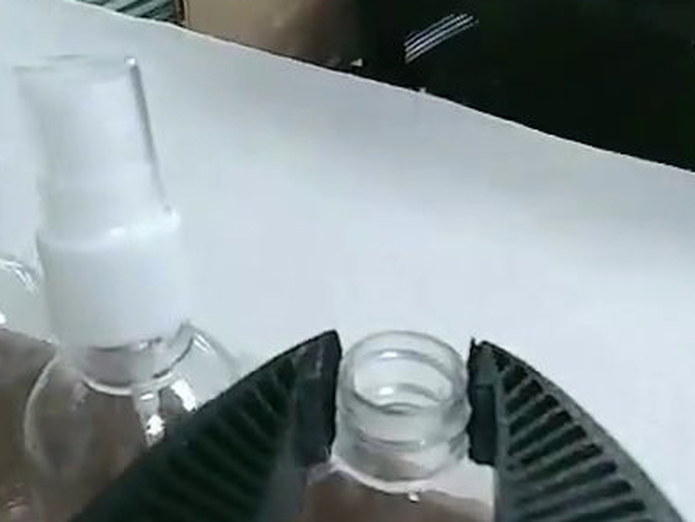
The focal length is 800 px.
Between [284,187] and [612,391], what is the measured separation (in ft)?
0.634

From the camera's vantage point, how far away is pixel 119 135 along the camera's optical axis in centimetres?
12.9

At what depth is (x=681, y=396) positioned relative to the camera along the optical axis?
292 millimetres

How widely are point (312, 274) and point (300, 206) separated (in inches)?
2.14

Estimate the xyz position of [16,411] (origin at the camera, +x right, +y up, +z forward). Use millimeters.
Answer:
(-69, -31, 174)

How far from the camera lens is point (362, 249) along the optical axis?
367 mm

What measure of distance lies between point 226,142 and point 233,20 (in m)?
0.861

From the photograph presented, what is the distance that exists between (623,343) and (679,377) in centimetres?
2.6

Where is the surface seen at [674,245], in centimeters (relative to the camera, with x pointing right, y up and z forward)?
(15.7, 0.7, 37.4)

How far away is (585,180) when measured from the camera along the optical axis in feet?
1.388

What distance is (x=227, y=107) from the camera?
0.474 m

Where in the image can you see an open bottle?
(403,407)

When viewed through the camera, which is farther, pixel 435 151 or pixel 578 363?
pixel 435 151

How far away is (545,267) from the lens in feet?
1.176

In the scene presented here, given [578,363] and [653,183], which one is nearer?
[578,363]

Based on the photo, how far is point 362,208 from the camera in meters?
0.394

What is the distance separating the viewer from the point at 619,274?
35.5 cm
